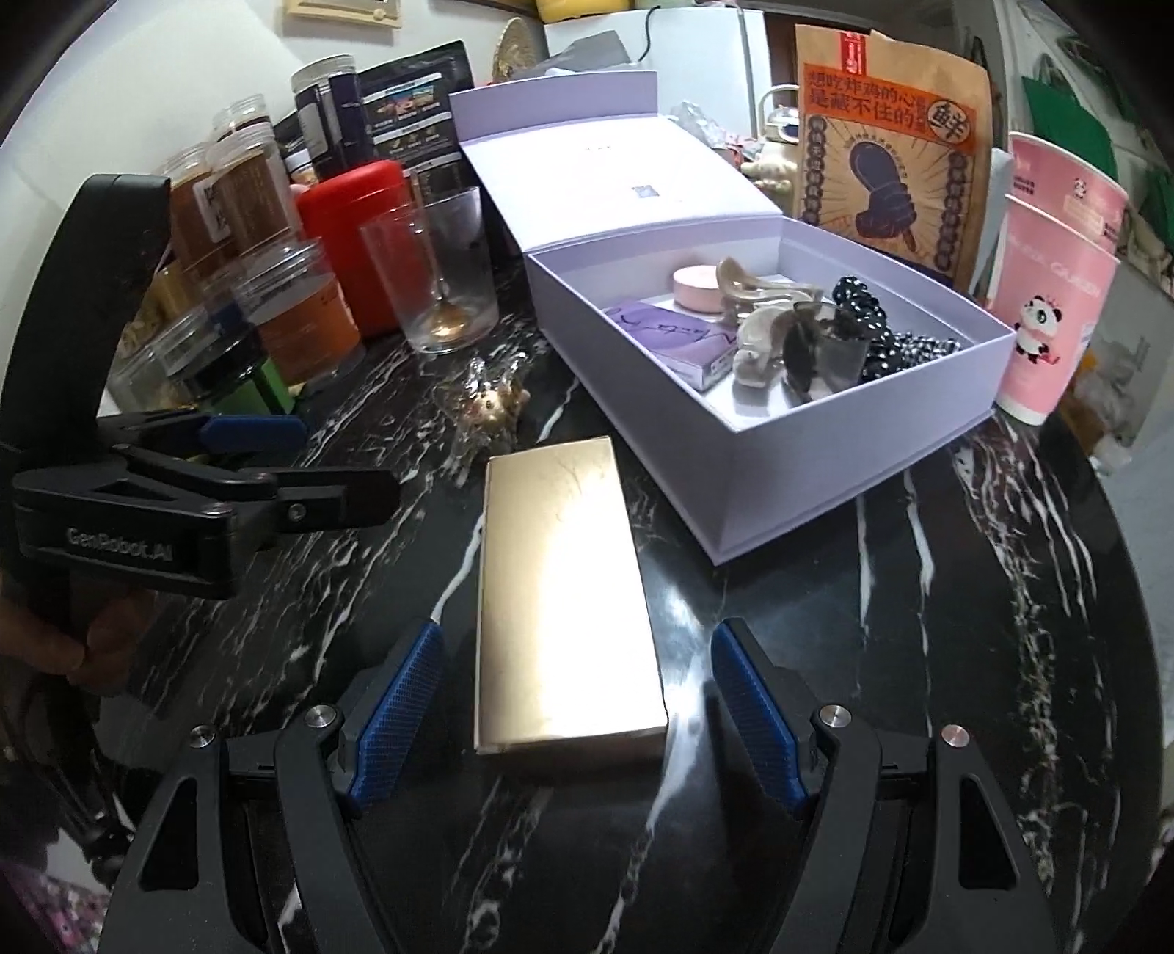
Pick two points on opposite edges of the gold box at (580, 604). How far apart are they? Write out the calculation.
Actual size: about 4.3 cm
Opposite edges: (478, 621), (643, 595)
Apparent size = sqrt((643 - 478)^2 + (621 - 595)^2) = 167 px
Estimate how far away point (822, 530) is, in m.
0.159
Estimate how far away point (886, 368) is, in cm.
17.9
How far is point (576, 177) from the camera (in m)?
0.297
